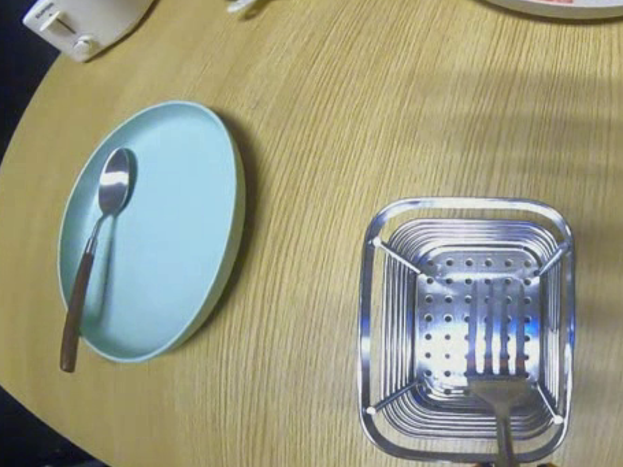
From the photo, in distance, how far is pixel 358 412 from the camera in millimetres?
249

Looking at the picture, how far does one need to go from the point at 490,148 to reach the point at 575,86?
76mm

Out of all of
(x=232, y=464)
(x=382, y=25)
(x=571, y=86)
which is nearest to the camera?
(x=571, y=86)

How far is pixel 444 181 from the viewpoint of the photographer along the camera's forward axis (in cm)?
25.8

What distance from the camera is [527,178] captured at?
23.6 centimetres

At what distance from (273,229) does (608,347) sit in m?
0.22

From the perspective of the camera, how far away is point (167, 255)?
1.093 feet

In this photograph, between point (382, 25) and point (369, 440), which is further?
point (382, 25)

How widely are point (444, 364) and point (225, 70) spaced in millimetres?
326

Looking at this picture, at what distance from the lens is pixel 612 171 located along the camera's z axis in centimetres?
21.5

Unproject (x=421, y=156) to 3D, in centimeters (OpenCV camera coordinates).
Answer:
(6.5, -5.5, 26.9)

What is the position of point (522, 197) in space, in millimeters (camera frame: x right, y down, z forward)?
(117, -25, 234)

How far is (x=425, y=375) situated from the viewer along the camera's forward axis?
22.8 cm

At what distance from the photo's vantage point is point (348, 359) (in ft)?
0.85

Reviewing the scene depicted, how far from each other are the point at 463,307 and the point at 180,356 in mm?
215

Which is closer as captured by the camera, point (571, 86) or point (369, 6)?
point (571, 86)

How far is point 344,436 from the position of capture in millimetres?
250

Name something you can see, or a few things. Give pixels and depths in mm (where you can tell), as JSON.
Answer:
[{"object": "holder", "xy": [467, 327], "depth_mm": 222}, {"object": "spoon", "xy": [117, 182]}, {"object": "plate", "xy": [158, 232], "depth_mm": 343}]
